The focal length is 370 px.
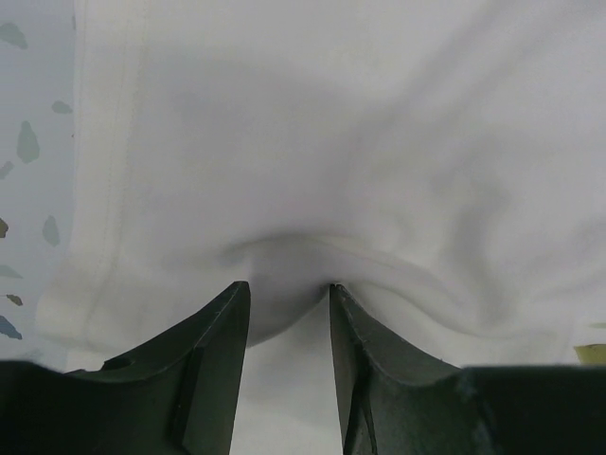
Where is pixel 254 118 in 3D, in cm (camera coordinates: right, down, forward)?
(-2.1, -4.3, 14.0)

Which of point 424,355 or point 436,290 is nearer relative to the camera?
point 424,355

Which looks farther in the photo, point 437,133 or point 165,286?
point 165,286

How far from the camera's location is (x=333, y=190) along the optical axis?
0.474 ft

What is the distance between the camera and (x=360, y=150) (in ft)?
0.46

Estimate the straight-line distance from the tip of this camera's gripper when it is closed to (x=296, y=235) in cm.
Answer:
2.3

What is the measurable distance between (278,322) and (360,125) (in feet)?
0.30

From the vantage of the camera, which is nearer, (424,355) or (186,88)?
(424,355)

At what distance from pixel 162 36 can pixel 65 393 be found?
13.4cm

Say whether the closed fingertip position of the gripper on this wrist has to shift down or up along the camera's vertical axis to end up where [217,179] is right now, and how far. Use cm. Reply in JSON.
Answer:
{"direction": "up", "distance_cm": 4.5}

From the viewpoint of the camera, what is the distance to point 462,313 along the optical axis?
0.15 meters

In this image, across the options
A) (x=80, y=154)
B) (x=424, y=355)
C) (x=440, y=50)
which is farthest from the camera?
(x=80, y=154)

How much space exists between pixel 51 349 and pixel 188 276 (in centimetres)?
8.7

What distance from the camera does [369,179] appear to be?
142 millimetres

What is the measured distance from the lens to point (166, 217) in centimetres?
15.5

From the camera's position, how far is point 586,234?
140 mm

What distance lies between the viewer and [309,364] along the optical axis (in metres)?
0.17

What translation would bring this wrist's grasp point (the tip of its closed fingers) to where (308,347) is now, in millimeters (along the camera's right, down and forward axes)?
(8, 28, 17)

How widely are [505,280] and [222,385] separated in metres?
0.12

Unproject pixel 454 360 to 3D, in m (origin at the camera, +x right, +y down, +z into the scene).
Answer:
(0.064, 0.057, 0.161)

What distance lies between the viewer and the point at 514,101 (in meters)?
0.13

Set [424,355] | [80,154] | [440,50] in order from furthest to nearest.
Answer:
[80,154] → [440,50] → [424,355]

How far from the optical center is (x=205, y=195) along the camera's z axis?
150mm

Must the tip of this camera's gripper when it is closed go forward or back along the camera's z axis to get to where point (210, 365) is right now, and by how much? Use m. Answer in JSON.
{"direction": "back", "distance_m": 0.062}

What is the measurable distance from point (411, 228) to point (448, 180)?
0.075 feet

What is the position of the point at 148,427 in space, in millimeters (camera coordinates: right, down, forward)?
(-24, 29, 54)
